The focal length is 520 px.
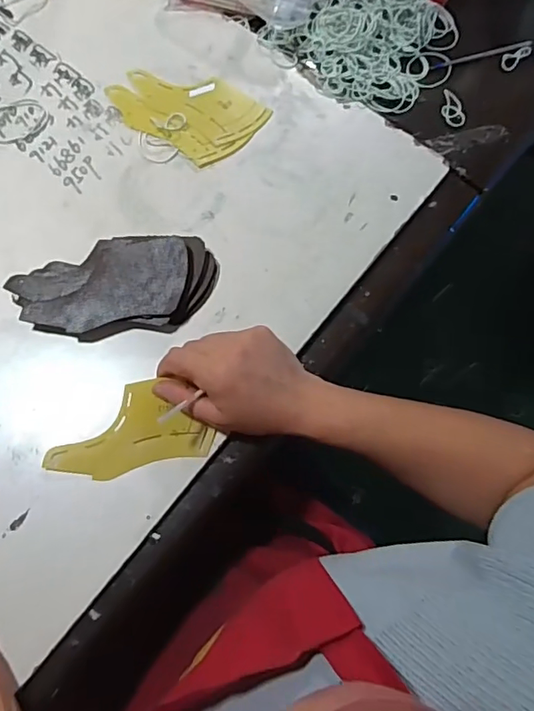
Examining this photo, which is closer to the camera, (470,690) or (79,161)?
(470,690)

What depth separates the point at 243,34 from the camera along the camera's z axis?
56.6 centimetres

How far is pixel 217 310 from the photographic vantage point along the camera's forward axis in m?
0.470

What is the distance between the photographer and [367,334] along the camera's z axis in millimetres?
498

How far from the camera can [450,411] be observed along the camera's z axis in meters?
0.420

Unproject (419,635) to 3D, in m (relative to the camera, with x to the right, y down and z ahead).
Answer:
(0.072, 0.133, 0.252)

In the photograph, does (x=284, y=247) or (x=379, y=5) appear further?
(x=379, y=5)

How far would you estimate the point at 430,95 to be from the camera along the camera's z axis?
1.832ft

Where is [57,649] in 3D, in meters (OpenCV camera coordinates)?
(-0.159, 0.223, 0.392)

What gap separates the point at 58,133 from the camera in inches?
20.33

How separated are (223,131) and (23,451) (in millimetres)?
362

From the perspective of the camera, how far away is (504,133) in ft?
1.817

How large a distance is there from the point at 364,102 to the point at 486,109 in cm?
13.4

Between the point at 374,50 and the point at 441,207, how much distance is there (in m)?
0.201

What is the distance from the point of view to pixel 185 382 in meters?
0.420

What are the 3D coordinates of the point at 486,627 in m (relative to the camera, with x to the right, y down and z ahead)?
(0.100, 0.124, 0.242)

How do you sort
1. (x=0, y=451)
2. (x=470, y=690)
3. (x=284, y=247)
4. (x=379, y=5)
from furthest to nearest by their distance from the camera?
(x=379, y=5)
(x=284, y=247)
(x=0, y=451)
(x=470, y=690)

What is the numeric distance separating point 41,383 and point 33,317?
58 mm

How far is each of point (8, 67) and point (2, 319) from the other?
293mm

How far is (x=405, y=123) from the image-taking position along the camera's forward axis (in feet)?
1.796

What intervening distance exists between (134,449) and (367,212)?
1.029ft

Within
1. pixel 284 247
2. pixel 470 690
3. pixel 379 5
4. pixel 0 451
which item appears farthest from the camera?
pixel 379 5

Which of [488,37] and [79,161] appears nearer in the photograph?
[79,161]
